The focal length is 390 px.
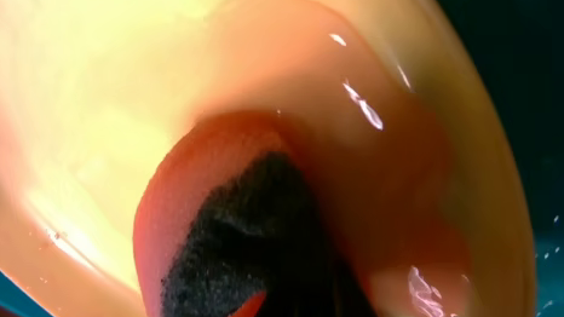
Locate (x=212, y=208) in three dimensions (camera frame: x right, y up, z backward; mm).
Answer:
(-15, -11, -89)

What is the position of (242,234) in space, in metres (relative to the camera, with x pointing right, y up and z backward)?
(-0.008, -0.017, -0.089)

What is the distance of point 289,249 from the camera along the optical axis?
0.09 meters

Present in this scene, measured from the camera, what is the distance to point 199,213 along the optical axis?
92 mm

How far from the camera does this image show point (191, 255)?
3.76 inches

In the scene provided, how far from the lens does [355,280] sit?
0.260ft

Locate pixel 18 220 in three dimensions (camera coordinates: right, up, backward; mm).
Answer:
(-96, -23, -153)

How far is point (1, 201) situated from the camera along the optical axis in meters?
0.15

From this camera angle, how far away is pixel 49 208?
0.15 meters

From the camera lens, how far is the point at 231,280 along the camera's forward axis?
0.09 meters

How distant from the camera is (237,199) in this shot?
86mm

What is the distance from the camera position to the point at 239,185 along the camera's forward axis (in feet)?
0.28
